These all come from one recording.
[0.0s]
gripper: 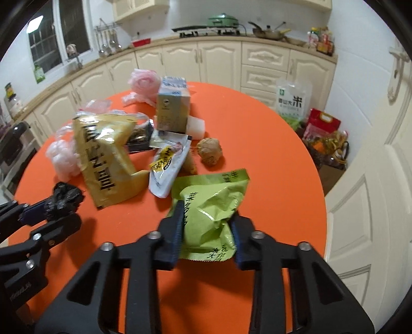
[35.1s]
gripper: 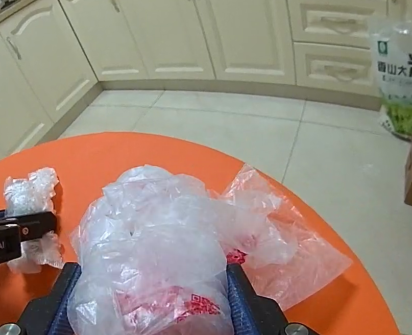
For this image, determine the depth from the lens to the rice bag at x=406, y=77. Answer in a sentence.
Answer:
The camera is 38.5 inches from the rice bag at x=406, y=77.
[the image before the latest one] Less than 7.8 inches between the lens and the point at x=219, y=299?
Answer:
yes
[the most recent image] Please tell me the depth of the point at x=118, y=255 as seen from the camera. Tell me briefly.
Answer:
3.8 inches, roughly.
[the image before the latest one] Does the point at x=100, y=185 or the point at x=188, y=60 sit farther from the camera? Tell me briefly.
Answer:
the point at x=188, y=60
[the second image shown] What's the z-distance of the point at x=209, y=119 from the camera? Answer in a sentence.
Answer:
It's about 56.8 inches away.
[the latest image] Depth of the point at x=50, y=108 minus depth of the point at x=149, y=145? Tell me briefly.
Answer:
Around 49.4 inches deeper.
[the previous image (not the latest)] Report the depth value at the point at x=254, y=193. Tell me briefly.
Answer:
Around 5.3 inches.
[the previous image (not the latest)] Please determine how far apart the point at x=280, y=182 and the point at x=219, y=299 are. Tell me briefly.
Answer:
Best guess: 4.6 inches.
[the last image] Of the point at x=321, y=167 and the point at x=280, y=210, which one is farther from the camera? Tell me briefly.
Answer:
Probably the point at x=321, y=167.
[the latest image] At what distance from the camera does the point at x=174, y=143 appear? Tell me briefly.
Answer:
Roughly 10.1 inches from the viewpoint.
